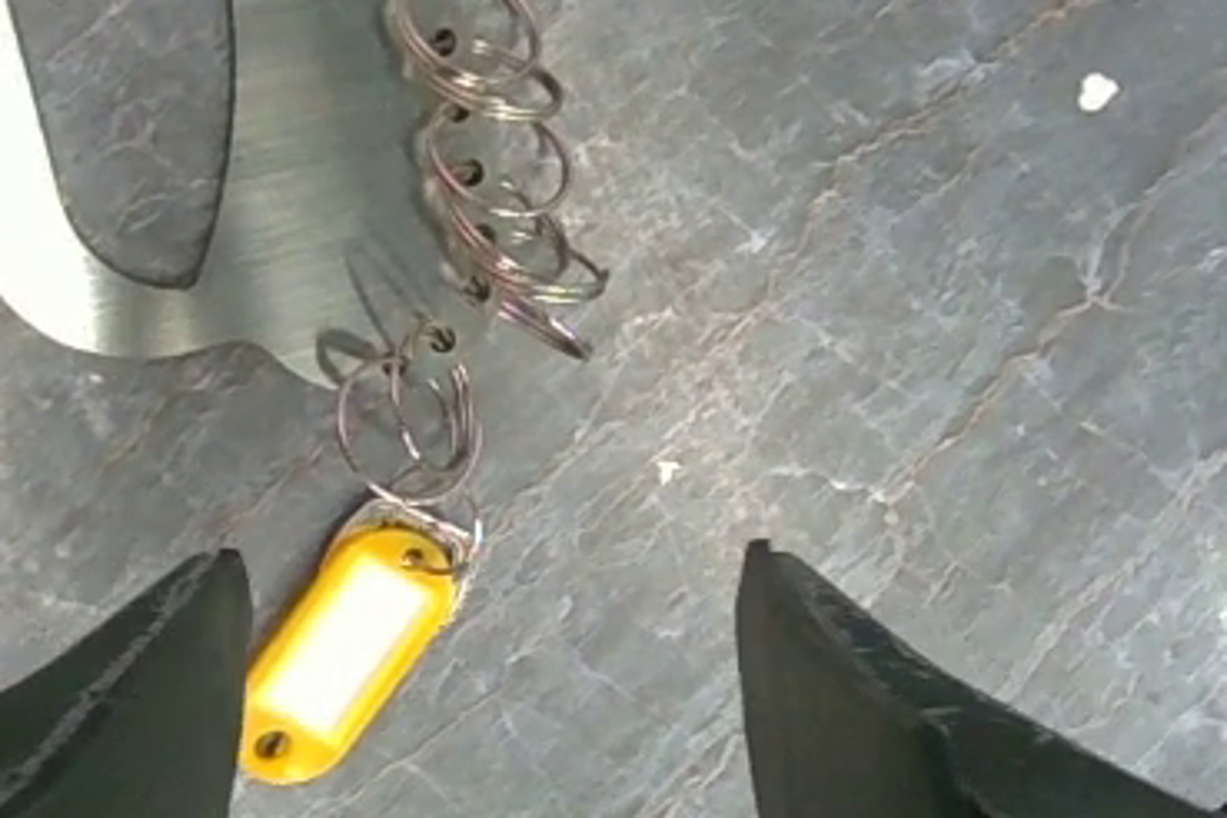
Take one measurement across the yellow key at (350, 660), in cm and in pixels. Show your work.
Physical size ≈ 2.1 cm
Edges: (291, 615), (391, 691)
Apparent size = sqrt((391 - 291)^2 + (691 - 615)^2) = 126 px
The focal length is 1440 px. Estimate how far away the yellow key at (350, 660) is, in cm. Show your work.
Distance from the camera = focal length * physical size / apparent size = 1440 * 2.1 / 126 = 24.0 cm
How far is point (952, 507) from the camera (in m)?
0.261
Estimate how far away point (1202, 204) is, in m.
0.257
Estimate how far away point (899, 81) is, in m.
0.237
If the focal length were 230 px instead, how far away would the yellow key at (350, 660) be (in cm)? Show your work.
Distance from the camera = focal length * physical size / apparent size = 230 * 2.1 / 126 = 3.8 cm
